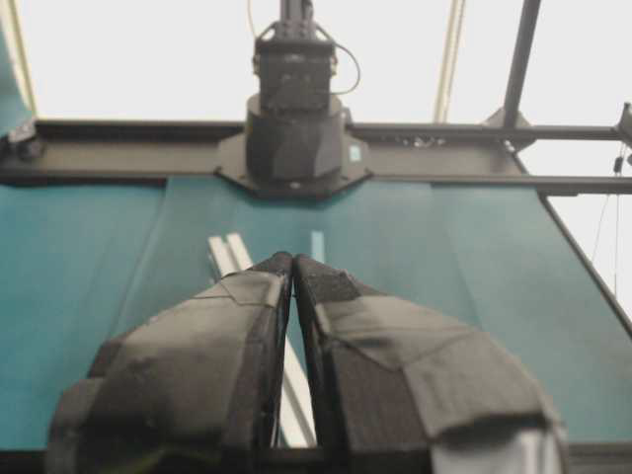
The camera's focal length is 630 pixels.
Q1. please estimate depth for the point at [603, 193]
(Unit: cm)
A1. Its depth is about 82.8 cm.

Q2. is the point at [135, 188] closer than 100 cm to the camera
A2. yep

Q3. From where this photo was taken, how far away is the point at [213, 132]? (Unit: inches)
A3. Roughly 35.9 in from the viewpoint.

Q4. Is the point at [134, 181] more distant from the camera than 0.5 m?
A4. yep

